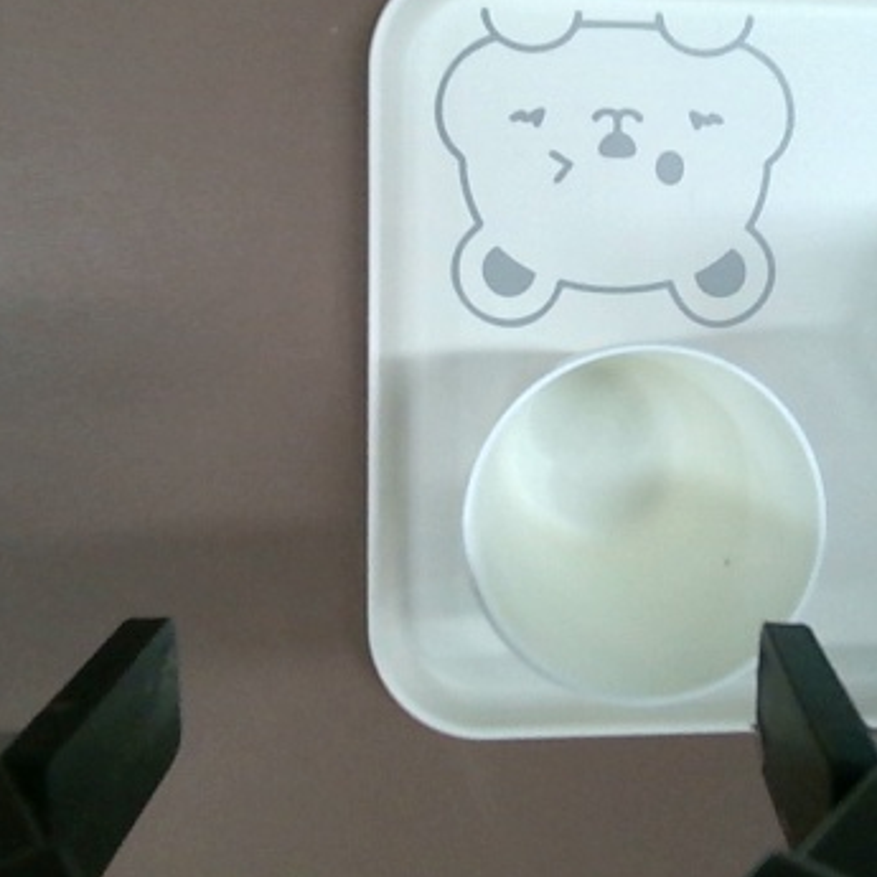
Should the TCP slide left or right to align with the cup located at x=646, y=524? Going by the photo, right.
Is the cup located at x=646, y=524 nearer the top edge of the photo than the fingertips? Yes.
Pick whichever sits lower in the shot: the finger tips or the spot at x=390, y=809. In the shot, the spot at x=390, y=809 appears lower than the finger tips.
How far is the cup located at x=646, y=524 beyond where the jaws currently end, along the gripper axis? Approximately 4.9 inches.
